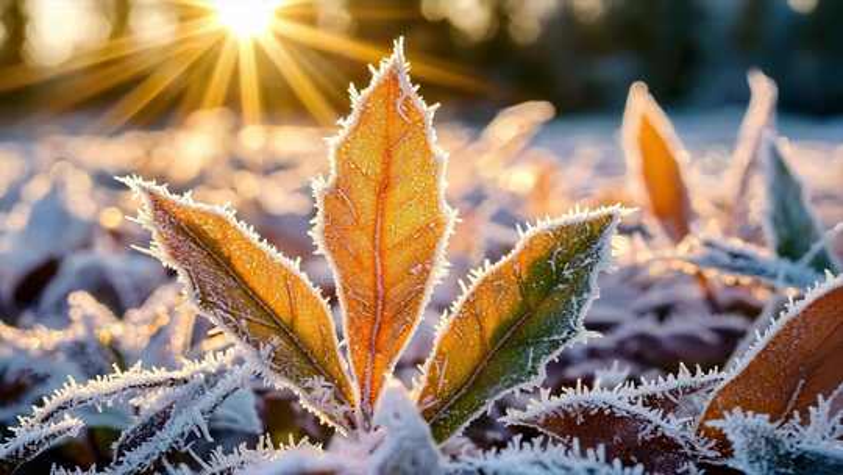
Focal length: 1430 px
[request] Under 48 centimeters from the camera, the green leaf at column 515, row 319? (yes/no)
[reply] Yes
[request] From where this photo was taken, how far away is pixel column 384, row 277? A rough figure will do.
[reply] 23 centimeters from the camera.
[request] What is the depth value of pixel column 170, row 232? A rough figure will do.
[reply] Somewhere near 23 centimeters.
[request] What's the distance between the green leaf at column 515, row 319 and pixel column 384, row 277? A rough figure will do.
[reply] They're about 2 centimeters apart.
